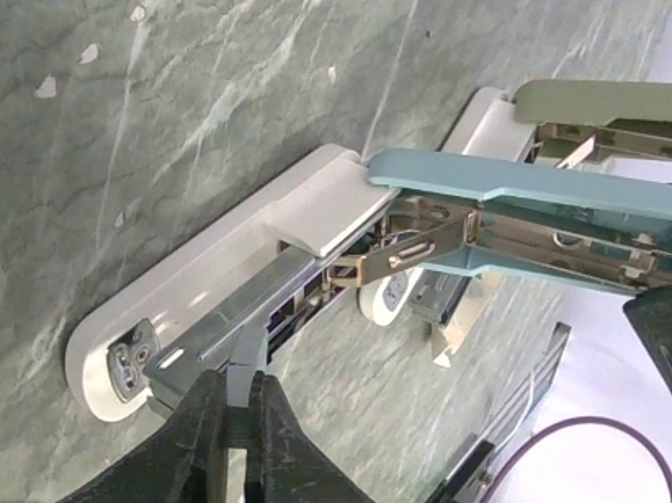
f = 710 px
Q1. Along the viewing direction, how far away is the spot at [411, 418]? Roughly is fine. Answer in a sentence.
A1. The spot at [411, 418] has a depth from the camera of 399 millimetres.

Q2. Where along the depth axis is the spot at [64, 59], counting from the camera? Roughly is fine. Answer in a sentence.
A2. Relative to the camera, the spot at [64, 59] sits at a depth of 126 millimetres.

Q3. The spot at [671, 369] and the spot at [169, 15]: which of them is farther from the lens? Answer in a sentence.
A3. As for the spot at [671, 369] and the spot at [169, 15], the farther away is the spot at [671, 369].

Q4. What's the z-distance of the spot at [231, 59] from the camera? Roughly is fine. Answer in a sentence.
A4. The range from the camera to the spot at [231, 59] is 164 millimetres.

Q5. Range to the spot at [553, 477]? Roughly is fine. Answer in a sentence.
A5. The spot at [553, 477] sits 826 millimetres from the camera.

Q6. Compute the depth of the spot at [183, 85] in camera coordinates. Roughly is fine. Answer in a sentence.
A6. The depth of the spot at [183, 85] is 154 millimetres.

